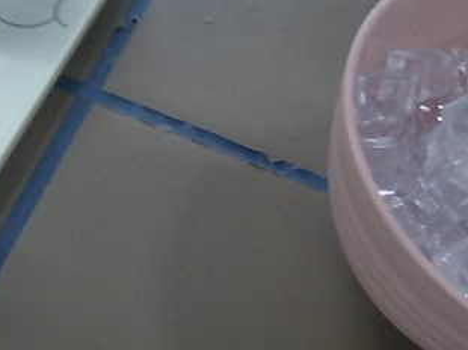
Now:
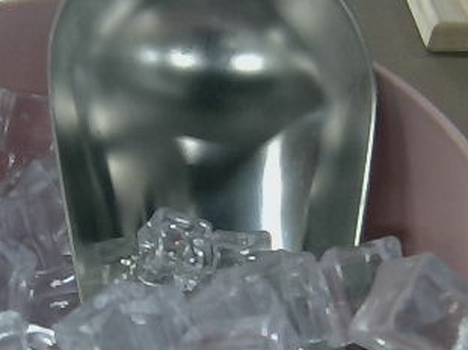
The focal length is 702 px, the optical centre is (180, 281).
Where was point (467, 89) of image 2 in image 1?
out of view
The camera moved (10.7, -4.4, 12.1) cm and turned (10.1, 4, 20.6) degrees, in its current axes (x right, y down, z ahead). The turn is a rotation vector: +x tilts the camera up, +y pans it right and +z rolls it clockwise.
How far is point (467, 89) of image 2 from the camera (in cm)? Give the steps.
Match in image 1: out of view, so can't triangulate
Depth by eye ≈ 36.9 cm
